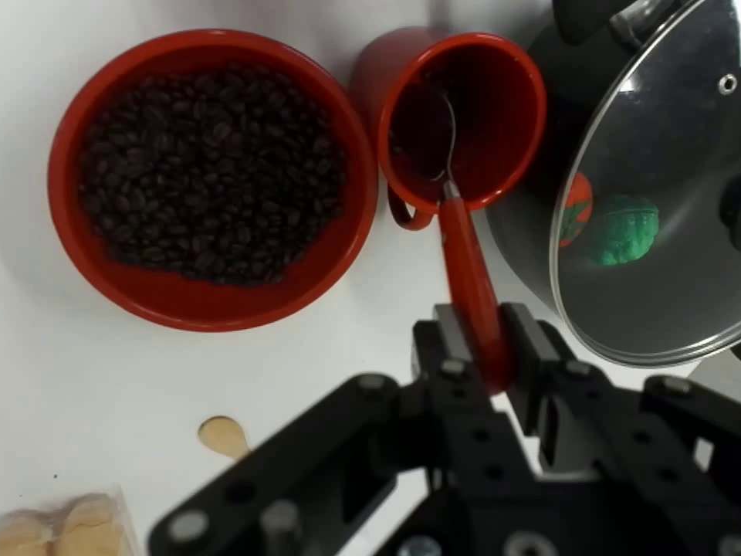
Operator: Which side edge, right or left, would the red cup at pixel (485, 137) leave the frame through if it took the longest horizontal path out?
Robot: left
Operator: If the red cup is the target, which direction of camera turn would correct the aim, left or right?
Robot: right
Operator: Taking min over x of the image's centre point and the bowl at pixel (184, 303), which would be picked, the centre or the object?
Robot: the object
